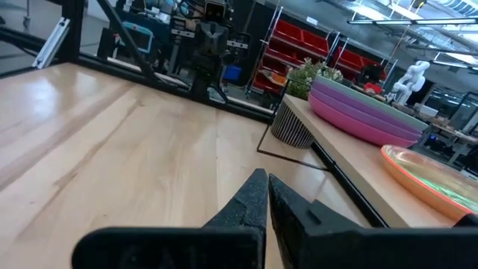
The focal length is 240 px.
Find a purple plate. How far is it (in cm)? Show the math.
Location: (369, 119)
Opposite edges: (312, 95), (418, 138)
Span in the image = √((418 - 312)² + (138 - 95)²) = 114 px
Real span ≈ 16.9 cm
Distance from the camera = focal length · real span / span in the image = 240 · 16.9 / 114 = 35.6 cm
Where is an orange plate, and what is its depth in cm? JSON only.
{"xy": [430, 190], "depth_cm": 21.9}
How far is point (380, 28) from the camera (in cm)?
458.3
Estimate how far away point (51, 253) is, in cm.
21.2
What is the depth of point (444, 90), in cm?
451.6
